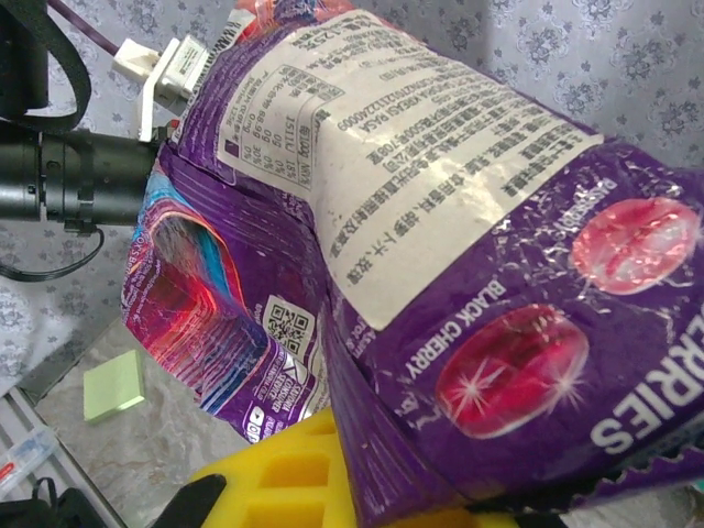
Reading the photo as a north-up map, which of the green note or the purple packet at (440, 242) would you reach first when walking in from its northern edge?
the purple packet
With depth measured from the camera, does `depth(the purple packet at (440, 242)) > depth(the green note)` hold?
no
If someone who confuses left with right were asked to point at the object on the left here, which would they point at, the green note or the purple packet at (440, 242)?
the purple packet
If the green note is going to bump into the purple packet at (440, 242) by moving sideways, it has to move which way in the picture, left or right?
right
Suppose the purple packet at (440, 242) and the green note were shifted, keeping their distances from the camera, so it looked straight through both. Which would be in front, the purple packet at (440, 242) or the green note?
the purple packet
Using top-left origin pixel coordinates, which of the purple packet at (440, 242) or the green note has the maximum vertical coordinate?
the green note
